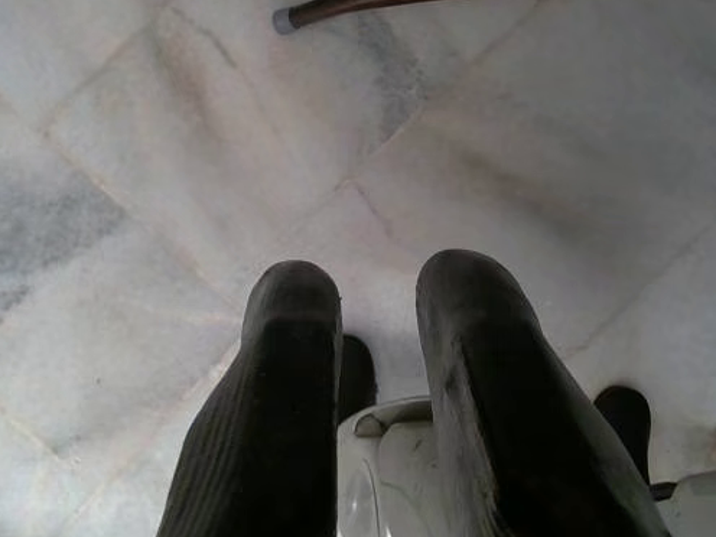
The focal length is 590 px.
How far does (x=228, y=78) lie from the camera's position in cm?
62.5

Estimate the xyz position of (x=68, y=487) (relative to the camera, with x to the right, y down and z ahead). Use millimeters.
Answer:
(-307, 232, 613)

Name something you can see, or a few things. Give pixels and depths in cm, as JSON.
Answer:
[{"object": "floor", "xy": [91, 130], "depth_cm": 61.4}]

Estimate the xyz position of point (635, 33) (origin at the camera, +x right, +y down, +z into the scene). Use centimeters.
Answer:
(31.0, -26.2, 65.6)

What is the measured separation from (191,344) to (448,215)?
0.309 metres

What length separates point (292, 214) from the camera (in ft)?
2.066

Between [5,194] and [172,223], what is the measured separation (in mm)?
180

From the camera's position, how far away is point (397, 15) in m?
0.638

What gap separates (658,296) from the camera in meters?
0.654

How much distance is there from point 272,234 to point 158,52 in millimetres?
231

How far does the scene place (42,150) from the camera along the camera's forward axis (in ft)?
2.001

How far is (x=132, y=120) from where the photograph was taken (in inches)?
24.29

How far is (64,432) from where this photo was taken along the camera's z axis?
612mm

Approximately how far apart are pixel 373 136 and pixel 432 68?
0.100 metres

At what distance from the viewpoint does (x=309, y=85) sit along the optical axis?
63.1cm
